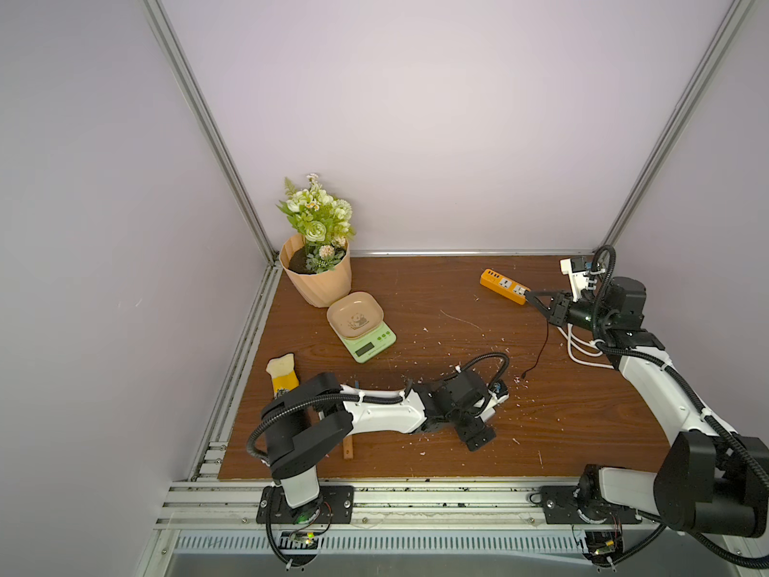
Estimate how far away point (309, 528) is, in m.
0.730
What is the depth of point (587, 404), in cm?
89.9
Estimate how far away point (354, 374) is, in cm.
95.4
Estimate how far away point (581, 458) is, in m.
0.816
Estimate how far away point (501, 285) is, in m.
1.110
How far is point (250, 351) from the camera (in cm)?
102.9
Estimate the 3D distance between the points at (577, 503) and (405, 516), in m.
0.363
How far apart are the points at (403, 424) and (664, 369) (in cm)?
41.8
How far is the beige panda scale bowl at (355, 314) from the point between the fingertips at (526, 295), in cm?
49.4
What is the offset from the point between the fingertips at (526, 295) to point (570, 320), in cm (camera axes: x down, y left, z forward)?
4.9, -6.7, -7.4
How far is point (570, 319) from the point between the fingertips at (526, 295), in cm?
11.1
